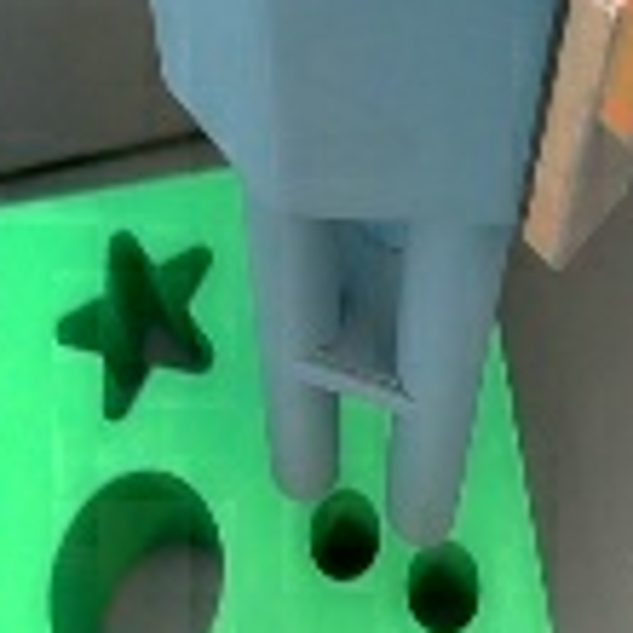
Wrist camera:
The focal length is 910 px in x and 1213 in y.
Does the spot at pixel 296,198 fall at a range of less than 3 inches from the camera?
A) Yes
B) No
B

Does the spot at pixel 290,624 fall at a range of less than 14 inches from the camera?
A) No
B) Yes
B

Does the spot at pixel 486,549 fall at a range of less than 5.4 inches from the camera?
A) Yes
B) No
B

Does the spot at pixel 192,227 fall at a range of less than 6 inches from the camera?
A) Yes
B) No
B

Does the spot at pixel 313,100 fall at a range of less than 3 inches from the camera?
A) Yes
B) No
B

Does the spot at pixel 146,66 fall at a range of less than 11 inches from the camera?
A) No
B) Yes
A

